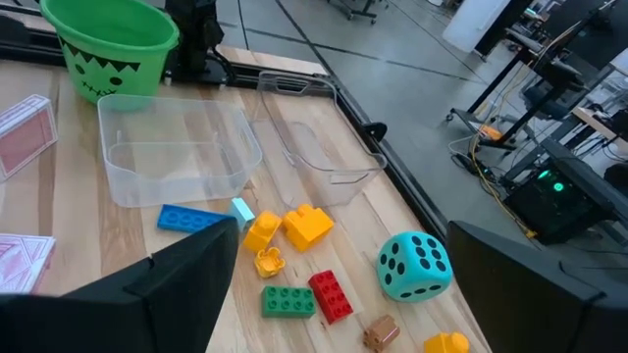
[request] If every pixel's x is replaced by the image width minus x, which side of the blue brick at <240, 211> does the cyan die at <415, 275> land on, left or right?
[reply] left
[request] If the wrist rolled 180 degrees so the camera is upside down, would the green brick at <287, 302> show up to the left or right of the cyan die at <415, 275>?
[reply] right
